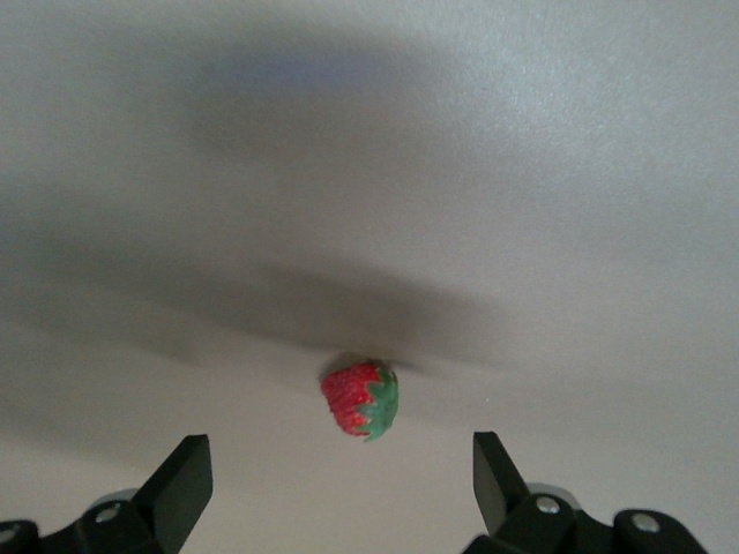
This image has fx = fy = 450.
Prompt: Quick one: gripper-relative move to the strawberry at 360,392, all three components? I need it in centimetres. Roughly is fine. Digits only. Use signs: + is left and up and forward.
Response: (-1, +1, +2)

